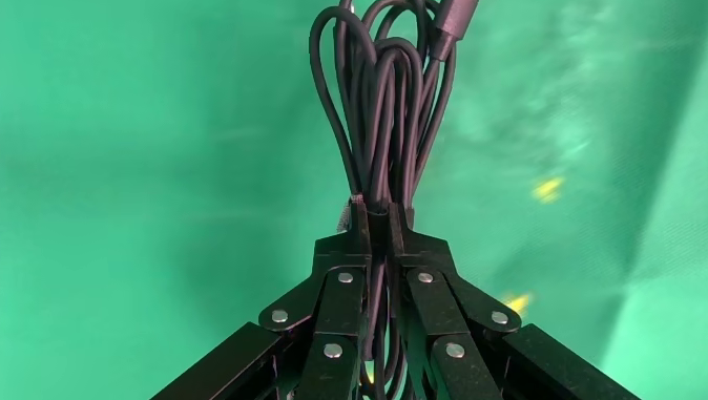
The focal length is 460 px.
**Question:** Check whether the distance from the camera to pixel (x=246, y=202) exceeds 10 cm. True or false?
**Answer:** True

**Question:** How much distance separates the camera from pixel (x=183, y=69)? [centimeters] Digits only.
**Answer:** 21.5

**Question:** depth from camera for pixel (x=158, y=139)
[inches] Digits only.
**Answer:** 8.8

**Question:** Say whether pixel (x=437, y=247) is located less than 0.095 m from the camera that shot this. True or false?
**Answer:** False

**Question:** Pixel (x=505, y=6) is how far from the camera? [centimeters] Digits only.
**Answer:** 19.2

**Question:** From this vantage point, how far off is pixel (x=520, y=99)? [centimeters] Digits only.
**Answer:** 19.8

